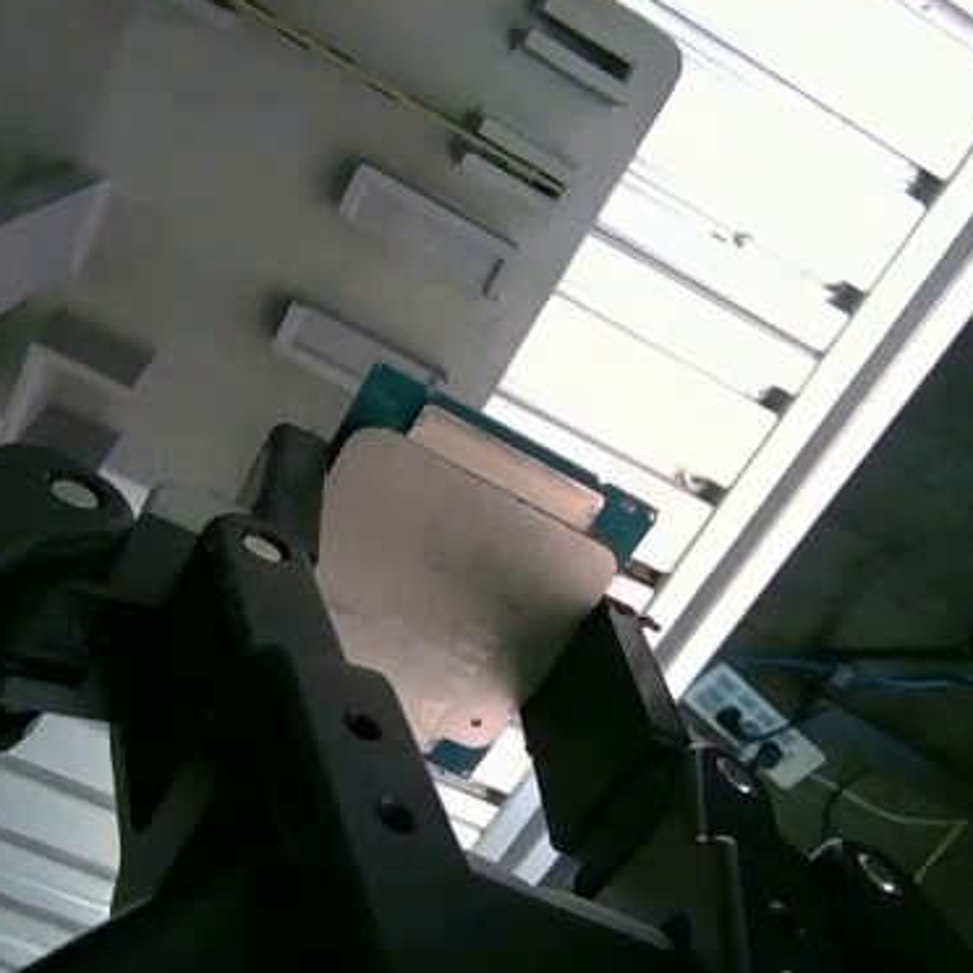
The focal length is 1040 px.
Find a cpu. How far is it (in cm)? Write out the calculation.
Location: (461, 600)
Opposite edges: (325, 494), (560, 647)
Size in pixels = √((560 − 325)² + (647 − 494)²) = 280 px
Actual size ≈ 4.1 cm
Depth = focal length × actual size ÷ size in pixels = 1040 × 4.1 ÷ 280 = 15.2 cm
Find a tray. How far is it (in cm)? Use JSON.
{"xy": [228, 168], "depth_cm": 32.2}
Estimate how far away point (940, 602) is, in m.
1.278
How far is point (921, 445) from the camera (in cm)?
118.7
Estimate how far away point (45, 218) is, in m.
0.278
